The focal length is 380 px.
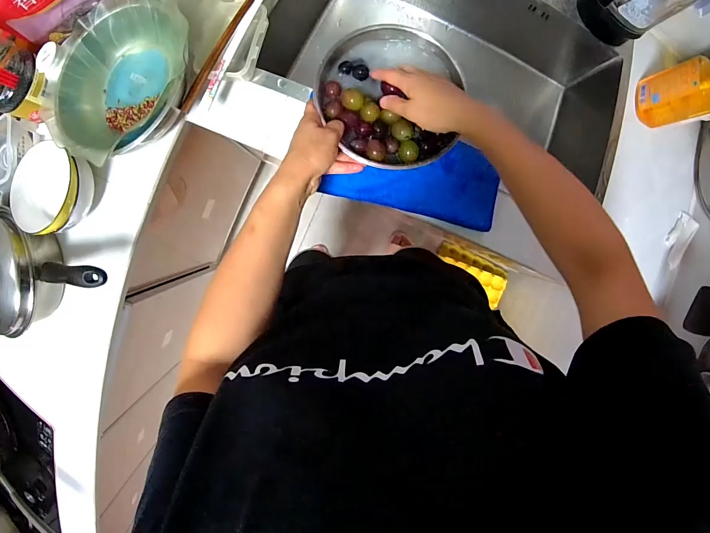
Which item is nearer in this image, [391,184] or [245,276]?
[245,276]

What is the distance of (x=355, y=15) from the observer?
0.674 m

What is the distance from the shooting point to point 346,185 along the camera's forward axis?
495 mm

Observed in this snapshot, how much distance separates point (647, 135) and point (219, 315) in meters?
0.764

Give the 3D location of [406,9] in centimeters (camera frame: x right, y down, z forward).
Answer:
(10.7, -55.7, 67.3)

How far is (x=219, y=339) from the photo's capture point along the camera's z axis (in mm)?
307

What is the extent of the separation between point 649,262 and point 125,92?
0.952 meters

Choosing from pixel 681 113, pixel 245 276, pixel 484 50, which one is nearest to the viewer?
pixel 245 276

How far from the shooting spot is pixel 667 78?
0.417m

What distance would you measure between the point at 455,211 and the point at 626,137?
0.387 meters

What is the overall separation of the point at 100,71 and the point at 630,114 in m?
0.914

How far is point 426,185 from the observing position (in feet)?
1.637

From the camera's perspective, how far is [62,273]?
0.411 m

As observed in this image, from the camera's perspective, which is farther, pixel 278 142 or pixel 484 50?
pixel 484 50

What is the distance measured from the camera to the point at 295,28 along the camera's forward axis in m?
0.590

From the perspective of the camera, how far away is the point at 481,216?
0.492 metres

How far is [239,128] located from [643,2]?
26.27 inches

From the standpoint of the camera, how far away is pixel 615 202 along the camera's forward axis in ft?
1.748

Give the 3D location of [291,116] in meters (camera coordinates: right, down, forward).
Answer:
(-0.093, -0.210, 0.494)

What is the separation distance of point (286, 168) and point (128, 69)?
1.152 ft

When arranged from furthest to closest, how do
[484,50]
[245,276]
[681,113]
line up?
[484,50] > [681,113] > [245,276]

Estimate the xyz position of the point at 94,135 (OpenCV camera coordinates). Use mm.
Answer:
(-376, -170, 412)

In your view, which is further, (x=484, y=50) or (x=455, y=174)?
(x=484, y=50)
